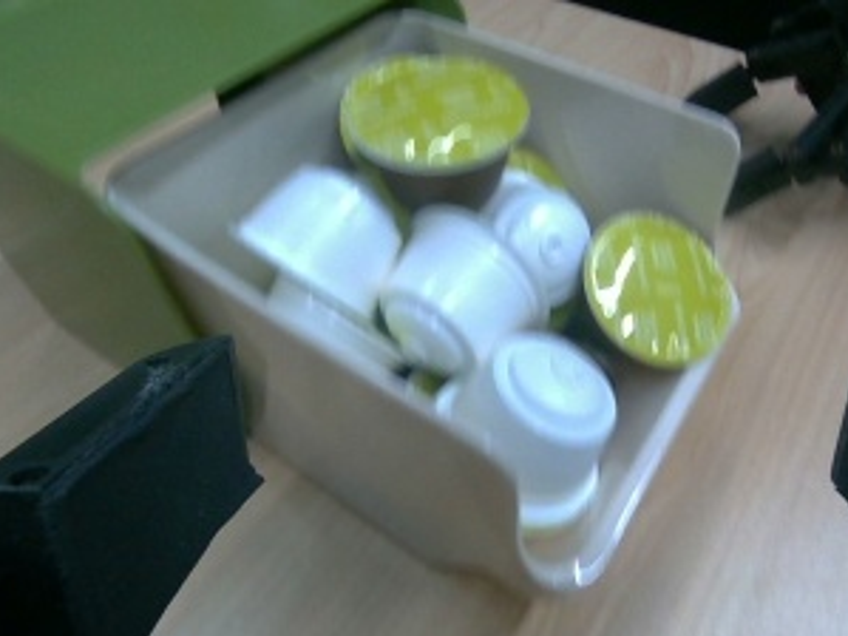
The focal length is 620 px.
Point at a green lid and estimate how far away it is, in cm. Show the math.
Position in the image: (656, 282)
Edge pixels: (615, 220), (695, 358)
Size in the image = √((695 − 615)² + (358 − 220)²) = 160 px
Physical size ≈ 5.1 cm
Distance = focal length × physical size ÷ size in the image = 620 × 5.1 ÷ 160 = 19.8 cm
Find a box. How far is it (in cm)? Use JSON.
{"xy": [358, 432], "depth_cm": 15.6}
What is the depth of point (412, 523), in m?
0.187
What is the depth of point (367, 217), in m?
0.174
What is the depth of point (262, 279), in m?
0.201
